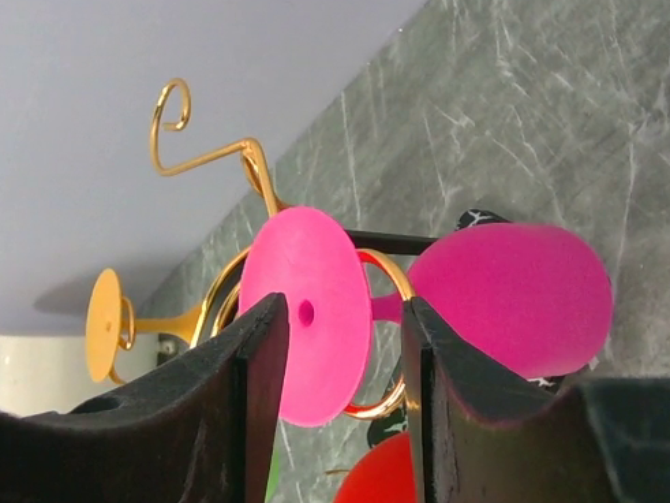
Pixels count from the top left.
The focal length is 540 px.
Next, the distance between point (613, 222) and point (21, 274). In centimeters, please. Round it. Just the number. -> 79
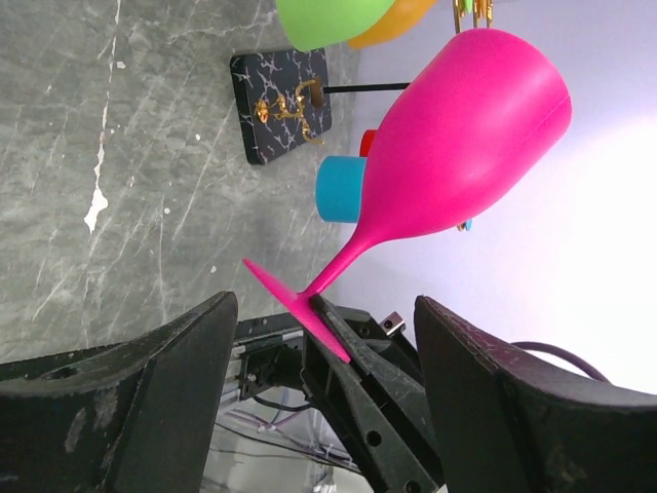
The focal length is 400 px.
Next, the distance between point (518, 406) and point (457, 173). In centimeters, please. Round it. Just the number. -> 13
